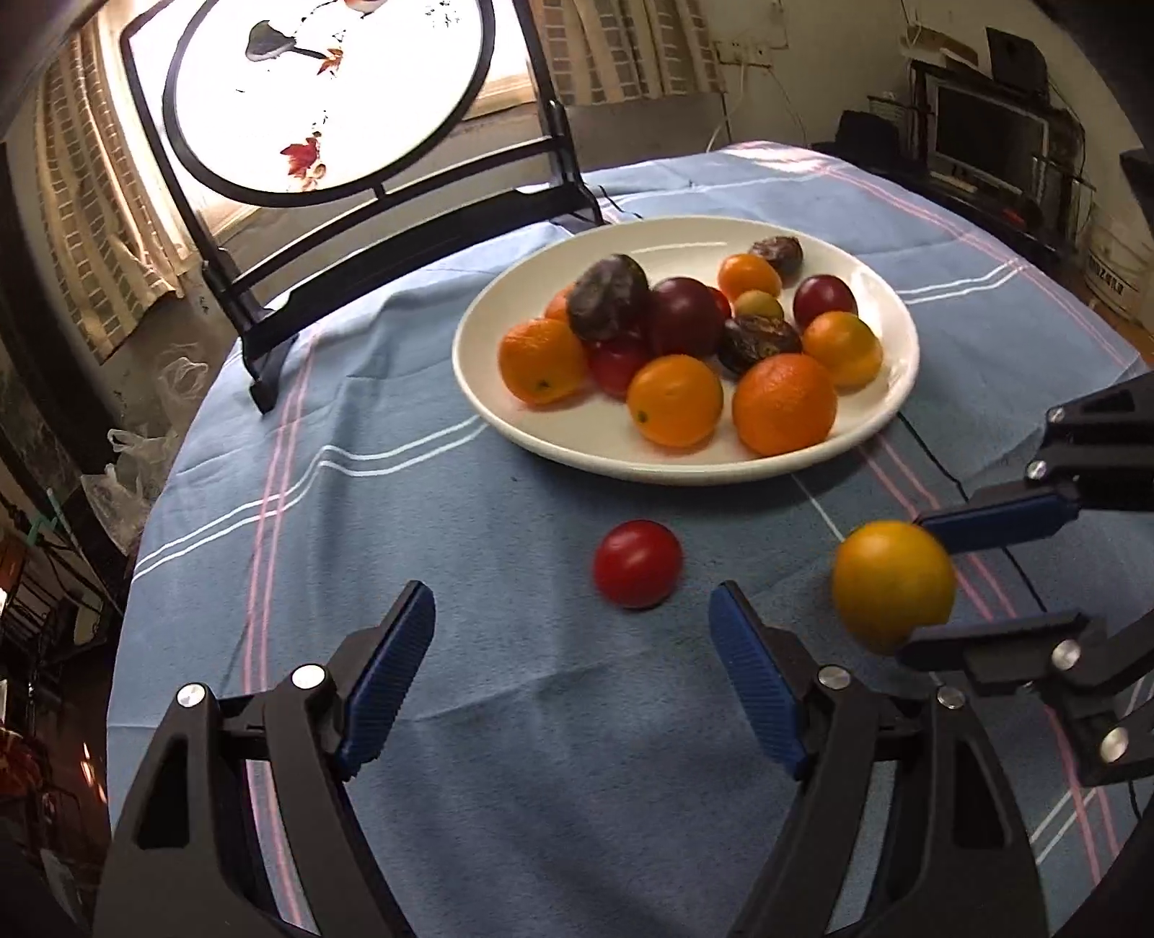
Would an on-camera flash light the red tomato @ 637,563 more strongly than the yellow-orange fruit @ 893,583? no
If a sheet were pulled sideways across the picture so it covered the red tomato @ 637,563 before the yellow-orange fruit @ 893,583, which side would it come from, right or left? left
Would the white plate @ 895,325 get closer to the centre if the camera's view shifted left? no
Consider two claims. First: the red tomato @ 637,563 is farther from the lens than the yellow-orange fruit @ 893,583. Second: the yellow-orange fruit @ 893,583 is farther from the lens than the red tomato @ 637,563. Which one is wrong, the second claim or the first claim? the second claim
